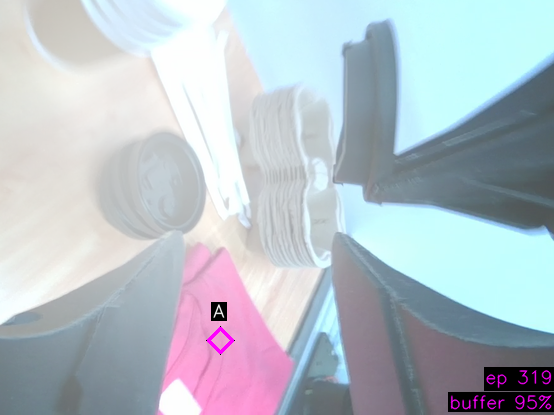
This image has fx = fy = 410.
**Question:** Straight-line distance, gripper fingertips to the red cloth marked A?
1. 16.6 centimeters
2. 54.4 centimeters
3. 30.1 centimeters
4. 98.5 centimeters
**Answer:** 3

